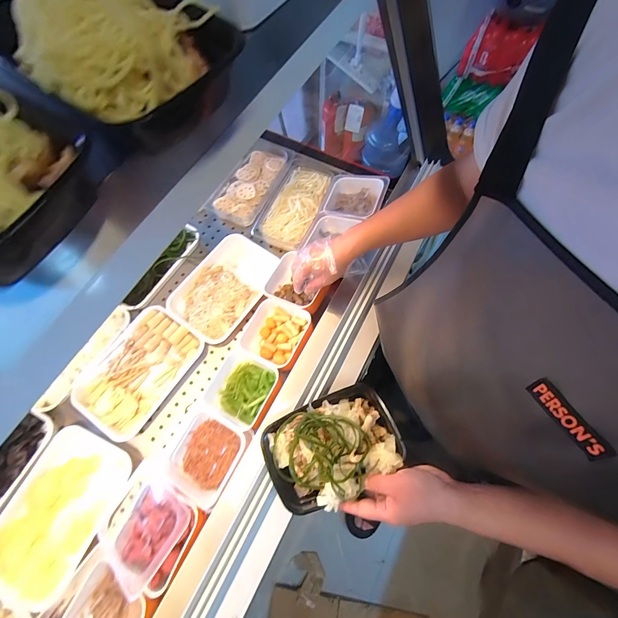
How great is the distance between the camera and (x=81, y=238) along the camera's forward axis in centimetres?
22.5

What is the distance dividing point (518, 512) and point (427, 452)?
20.5 cm

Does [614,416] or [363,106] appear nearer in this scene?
[614,416]

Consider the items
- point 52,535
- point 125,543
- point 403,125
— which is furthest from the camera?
point 403,125

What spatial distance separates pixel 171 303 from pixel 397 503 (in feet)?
2.402

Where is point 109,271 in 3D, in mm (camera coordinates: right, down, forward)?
(-162, -30, 244)

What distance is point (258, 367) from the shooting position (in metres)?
0.730

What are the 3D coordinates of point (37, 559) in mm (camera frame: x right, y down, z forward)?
(-578, 533, 638)

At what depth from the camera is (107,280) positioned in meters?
0.245

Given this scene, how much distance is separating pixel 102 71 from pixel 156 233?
0.112 m

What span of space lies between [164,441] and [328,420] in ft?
1.572

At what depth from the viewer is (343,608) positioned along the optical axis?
1169 mm

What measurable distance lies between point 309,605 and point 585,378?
4.835ft

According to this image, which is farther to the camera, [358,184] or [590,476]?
[358,184]

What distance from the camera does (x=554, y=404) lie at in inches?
9.81

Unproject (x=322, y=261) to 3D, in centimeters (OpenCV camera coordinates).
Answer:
(2.7, -9.4, 59.3)

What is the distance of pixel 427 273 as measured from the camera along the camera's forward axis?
0.392 m

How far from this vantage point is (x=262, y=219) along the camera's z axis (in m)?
0.925

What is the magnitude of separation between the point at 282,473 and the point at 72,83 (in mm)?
517

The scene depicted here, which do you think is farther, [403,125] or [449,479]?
[403,125]

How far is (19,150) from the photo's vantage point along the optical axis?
7.68 inches

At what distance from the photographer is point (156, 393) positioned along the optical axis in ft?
2.485

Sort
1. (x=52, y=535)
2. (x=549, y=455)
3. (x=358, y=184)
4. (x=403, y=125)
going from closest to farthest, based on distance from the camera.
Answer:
(x=549, y=455) < (x=52, y=535) < (x=358, y=184) < (x=403, y=125)
